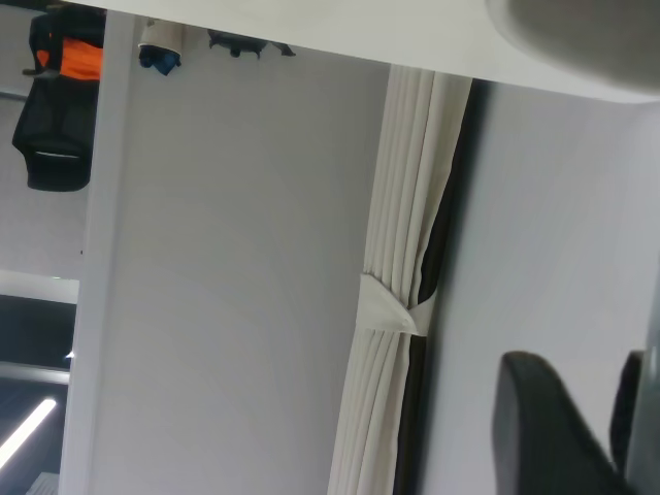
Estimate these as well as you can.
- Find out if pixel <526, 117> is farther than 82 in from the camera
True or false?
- false
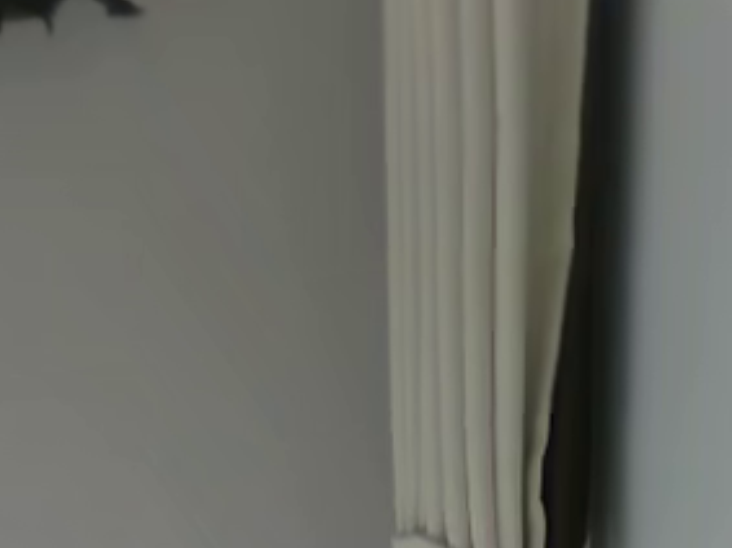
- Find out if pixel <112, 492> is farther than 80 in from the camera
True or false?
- false
